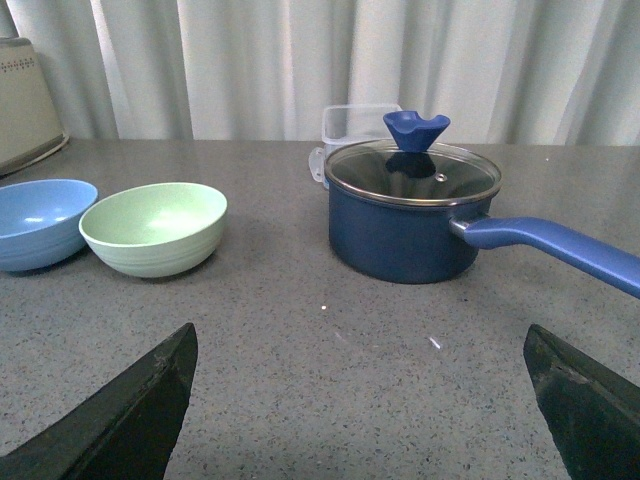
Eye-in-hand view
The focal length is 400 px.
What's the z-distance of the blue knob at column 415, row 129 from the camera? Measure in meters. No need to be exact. 0.38 m
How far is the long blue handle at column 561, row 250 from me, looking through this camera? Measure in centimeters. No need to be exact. 26 cm
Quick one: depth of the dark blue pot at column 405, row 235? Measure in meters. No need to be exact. 0.34 m
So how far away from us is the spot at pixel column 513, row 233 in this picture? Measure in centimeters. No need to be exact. 29 cm
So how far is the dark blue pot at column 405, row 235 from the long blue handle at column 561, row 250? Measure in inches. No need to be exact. 5 in
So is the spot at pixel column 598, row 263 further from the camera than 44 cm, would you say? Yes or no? no
